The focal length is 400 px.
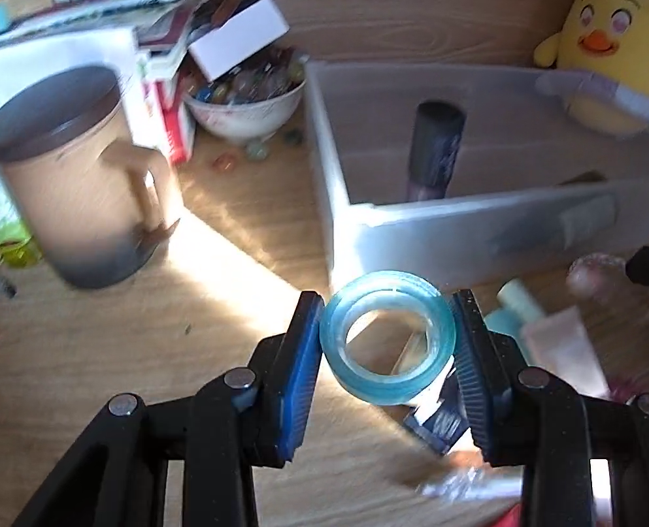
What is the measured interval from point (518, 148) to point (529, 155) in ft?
0.045

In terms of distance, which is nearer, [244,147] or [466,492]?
[466,492]

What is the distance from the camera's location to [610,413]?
6.5 cm

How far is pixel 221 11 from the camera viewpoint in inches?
9.29

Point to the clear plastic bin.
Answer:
[480,224]

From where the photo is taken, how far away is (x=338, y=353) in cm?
11.4

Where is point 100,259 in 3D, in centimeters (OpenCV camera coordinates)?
(-13.3, 0.2, 21.1)

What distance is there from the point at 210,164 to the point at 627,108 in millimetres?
371

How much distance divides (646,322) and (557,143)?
0.207 metres

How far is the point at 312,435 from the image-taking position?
179 millimetres

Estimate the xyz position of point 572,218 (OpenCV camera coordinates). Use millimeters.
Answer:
(138, -22, 193)

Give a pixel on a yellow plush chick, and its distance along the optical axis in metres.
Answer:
[616,54], 0.265 metres

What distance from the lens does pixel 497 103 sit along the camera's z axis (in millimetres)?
299

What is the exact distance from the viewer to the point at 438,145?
0.625 feet

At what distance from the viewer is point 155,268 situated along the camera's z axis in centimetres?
24.5

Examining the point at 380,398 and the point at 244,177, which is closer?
the point at 380,398

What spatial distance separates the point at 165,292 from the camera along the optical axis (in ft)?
0.764

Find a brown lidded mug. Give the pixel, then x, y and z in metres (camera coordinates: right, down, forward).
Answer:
(74, 170), at (-0.125, -0.039, 0.167)

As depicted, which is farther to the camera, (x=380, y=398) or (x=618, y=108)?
(x=618, y=108)

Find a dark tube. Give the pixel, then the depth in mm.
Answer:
(432, 151), 194 mm

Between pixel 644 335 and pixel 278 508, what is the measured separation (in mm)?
234
